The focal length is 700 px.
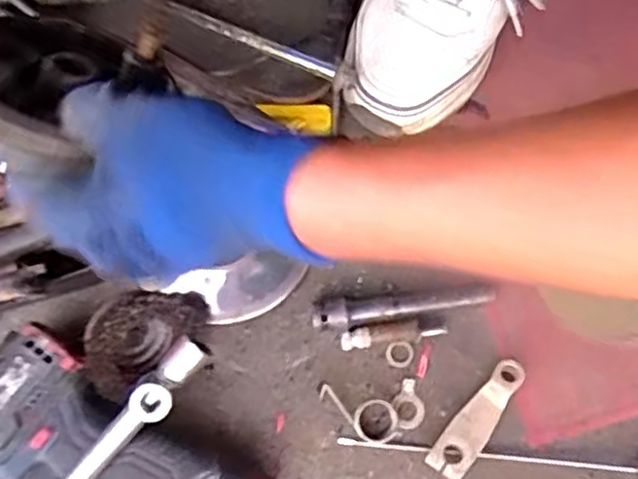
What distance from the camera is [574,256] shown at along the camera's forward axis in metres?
0.229

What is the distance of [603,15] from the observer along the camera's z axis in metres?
0.577

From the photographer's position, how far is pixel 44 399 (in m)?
0.436

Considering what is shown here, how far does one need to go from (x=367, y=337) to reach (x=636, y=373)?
18.4 cm

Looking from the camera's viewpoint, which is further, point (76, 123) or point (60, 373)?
point (60, 373)

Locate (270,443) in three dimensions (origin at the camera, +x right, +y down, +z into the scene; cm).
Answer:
(-3.2, 13.5, 46.8)

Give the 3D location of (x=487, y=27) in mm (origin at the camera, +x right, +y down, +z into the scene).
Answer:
(116, -146, 478)

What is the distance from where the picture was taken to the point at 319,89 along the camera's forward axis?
1.729ft

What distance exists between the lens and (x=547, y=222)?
232mm

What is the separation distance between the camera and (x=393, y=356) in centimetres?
47.7

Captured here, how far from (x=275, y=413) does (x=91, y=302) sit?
0.506ft

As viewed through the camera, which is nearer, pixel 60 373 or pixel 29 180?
pixel 29 180

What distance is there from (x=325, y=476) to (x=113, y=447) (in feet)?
0.445

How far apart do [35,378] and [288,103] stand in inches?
9.93

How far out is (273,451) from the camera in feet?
1.529

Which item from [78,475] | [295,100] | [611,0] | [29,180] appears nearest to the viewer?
[29,180]

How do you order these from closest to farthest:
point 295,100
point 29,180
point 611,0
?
point 29,180 → point 295,100 → point 611,0

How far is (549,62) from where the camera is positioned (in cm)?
58.3

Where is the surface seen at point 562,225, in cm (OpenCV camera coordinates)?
(8.1, -0.5, 23.0)

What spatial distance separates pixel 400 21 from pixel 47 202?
28.9 centimetres

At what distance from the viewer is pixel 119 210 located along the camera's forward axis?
0.958 ft

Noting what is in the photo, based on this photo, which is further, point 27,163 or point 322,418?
point 322,418

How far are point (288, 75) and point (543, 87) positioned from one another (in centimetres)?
21.8
